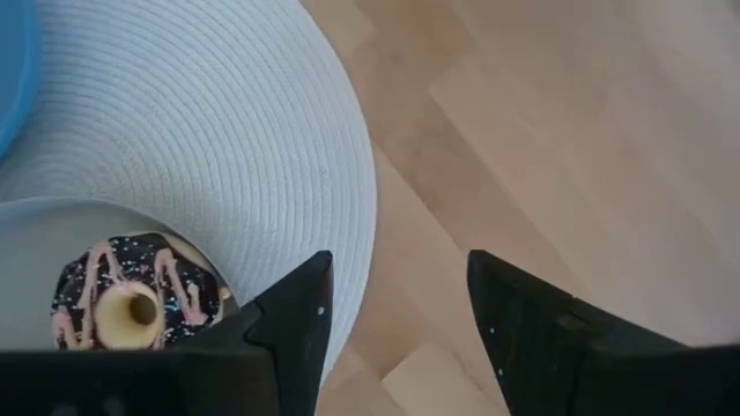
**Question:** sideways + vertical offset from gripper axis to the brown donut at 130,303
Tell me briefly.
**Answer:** Shift 13.5 cm left and 5.7 cm down.

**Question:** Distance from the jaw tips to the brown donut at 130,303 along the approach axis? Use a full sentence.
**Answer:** Counting only the direction the gripper points, the brown donut at 130,303 is ahead of the jaw tips by 6.4 cm.

